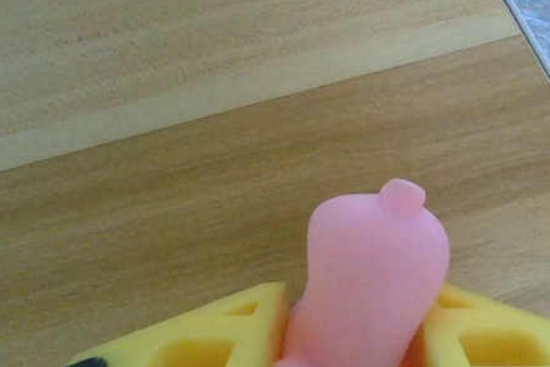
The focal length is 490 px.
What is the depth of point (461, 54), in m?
0.13
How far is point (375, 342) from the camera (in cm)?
7.2
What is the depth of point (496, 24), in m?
0.14
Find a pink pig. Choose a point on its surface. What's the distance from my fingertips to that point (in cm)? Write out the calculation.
Where the fingertips would meet: at (347, 304), depth: about 9.3 cm
Pink pig: at (378, 249), depth: about 7.7 cm
Forward = object depth - fingertip depth = 7.7 - 9.3 = -1.6 cm
Right of the fingertips: about 0.5 cm
Down from the fingertips: about -1.5 cm
Straight-line distance = sqrt(forward^2 + right^2 + down^2) = sqrt((-1.6)^2 + 0.5^2 + (-1.5)^2) = 2.2 cm
